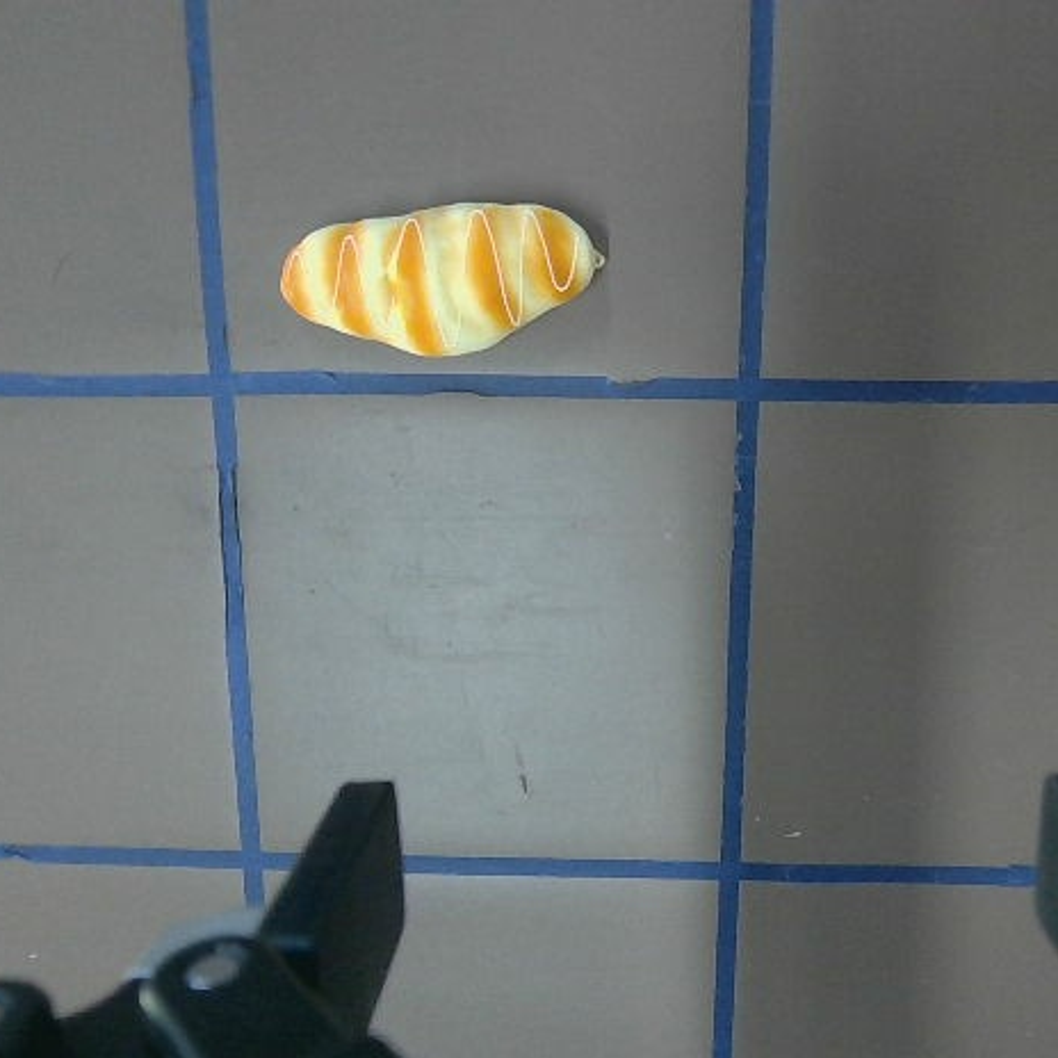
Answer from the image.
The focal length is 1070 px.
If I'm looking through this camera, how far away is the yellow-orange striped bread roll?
17.3 inches.
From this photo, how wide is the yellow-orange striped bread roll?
2.4 inches.
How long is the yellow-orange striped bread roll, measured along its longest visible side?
5.2 inches.
